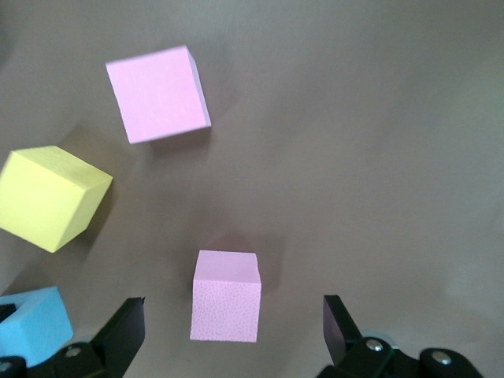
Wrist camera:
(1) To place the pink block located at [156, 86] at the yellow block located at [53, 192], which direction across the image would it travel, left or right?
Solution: left
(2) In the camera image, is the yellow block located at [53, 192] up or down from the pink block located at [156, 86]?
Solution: down
